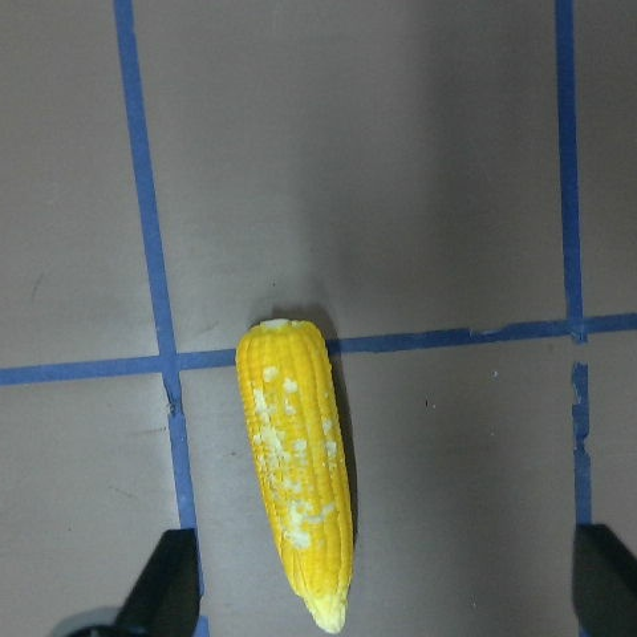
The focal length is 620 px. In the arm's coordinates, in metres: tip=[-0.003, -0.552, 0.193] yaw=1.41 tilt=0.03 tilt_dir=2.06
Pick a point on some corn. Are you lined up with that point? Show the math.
Corn: pixel (283, 358)
Spot straight below the gripper: (348, 384)
Error right in the image ≈ -0.034 m
Error up in the image ≈ 0.024 m
Image right, in the arm's axes = (cos(yaw), sin(yaw)) = (cos(1.41), sin(1.41)) = (0.160, 0.987)
Image up, in the arm's axes = (-sin(yaw), cos(yaw)) = (-0.987, 0.160)
Move = error right · image right + error up · image up = -0.034 · (0.160, 0.987) + 0.024 · (-0.987, 0.160) = (-0.029, -0.030) m
Goal = tip + move = (-0.003, -0.552) + (-0.029, -0.030) = (-0.032, -0.582) m
Length of the move = √((-0.029)² + (-0.030)²) = 0.042 m
Lined up (within 0.02 m)? 0.042 ≥ 0.02, so no
